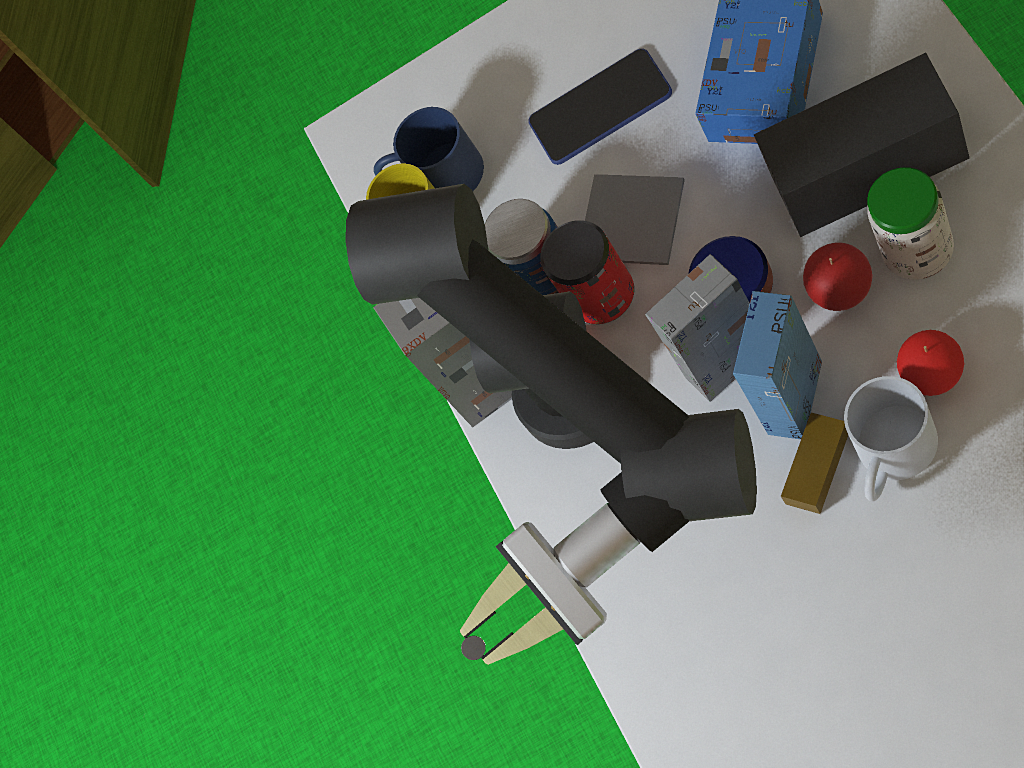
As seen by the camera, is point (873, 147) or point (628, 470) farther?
point (873, 147)

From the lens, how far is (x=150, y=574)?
10.408ft

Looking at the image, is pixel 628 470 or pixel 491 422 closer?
pixel 628 470

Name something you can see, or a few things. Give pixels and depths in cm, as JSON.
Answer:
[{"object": "box", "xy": [757, 66], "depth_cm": 216.3}, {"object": "mug", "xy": [890, 431], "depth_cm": 202.7}]

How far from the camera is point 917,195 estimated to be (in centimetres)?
198.6

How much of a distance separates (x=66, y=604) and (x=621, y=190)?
54.83 inches

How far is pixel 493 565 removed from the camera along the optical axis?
9.822ft

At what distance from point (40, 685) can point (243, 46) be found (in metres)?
1.143

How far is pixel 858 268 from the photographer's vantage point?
2047 millimetres

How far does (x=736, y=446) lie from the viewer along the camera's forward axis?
1673mm

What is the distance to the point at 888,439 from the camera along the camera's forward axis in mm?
2024

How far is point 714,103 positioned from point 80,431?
152.3 centimetres

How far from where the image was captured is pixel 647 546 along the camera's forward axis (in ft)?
5.582

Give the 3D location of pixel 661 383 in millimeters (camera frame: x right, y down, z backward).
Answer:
(157, -1, -2130)

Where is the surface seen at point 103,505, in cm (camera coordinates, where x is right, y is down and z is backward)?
(-65.4, 19.5, -324.8)

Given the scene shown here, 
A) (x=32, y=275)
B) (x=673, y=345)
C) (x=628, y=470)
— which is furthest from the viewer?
(x=32, y=275)

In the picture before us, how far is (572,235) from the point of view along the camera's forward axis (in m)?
2.103

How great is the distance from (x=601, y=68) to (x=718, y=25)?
16.3cm
